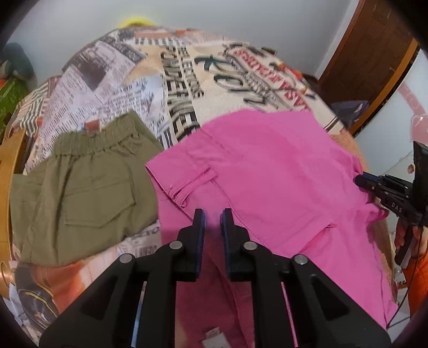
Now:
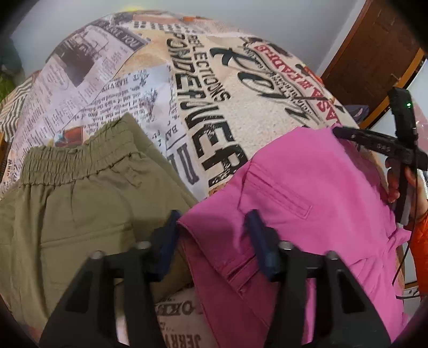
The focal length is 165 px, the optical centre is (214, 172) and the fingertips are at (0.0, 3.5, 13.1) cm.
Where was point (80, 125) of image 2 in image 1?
[97, 119]
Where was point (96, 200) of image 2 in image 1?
[108, 163]
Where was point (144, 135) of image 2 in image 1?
[143, 125]
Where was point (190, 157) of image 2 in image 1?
[170, 135]
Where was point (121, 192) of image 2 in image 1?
[125, 159]
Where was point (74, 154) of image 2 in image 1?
[93, 137]
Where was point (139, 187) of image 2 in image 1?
[136, 154]
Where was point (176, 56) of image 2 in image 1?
[167, 66]
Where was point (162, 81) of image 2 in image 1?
[157, 86]
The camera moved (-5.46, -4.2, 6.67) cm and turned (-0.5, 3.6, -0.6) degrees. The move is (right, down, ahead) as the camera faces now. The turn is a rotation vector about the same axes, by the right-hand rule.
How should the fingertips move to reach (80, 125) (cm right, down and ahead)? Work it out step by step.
Match in image 1: (97, 119)
Lens distortion: too large to triangulate
Estimated depth ≈ 17.0 cm
Right of the camera ≈ -19.3 cm
Down from the camera ≈ -6.7 cm
From the fingertips = (right, down, depth) - fingertips = (-19.3, -6.7, 17.0) - (0.0, 3.5, 13.1) = (-19.3, -10.2, 3.9) cm
Would the fingertips close on that exact spot? no
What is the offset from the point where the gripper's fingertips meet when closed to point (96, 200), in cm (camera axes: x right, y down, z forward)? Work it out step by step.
Match in image 1: (108, 163)
Lens distortion: too large to triangulate
Estimated depth ≈ 12.5 cm
Right of the camera ≈ -11.2 cm
Down from the camera ≈ 2.6 cm
From the fingertips = (right, down, depth) - fingertips = (-11.2, 2.6, 12.5) - (0.0, 3.5, 13.1) = (-11.2, -0.9, -0.6) cm
Would the fingertips close on that exact spot? no
